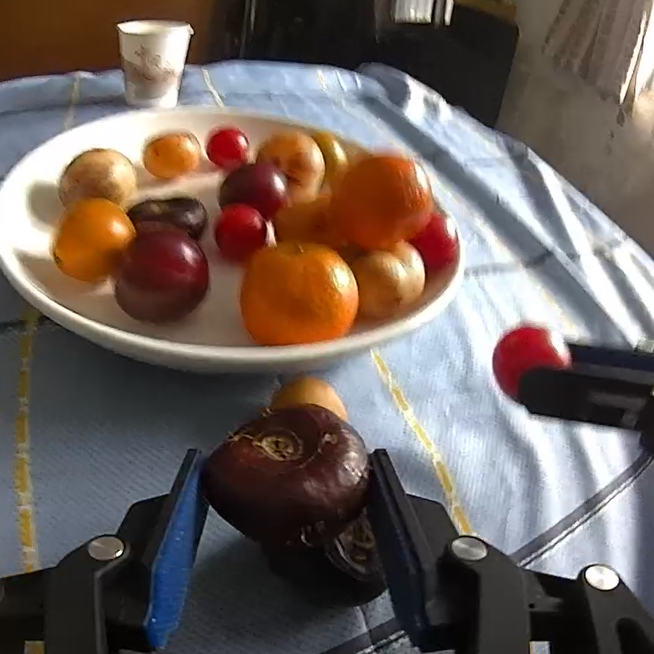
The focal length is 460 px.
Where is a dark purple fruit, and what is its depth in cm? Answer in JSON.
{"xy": [286, 478], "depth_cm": 10.9}
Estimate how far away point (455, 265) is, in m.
0.215
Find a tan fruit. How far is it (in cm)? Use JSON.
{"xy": [302, 391], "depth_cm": 16.3}
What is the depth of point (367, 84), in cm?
56.5
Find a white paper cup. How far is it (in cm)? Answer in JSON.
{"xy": [153, 49], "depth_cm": 35.3}
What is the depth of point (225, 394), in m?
0.185
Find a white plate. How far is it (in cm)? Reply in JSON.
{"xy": [30, 223], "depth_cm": 21.1}
